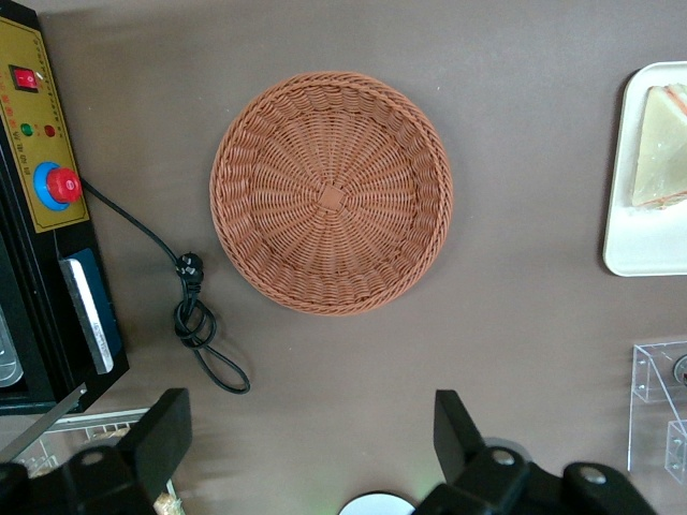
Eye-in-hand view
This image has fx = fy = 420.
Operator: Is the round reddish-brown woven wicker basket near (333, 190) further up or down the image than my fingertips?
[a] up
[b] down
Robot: a
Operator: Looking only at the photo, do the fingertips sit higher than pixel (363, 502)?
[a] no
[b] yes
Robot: b
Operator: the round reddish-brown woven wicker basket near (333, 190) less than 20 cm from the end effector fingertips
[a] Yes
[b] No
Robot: b
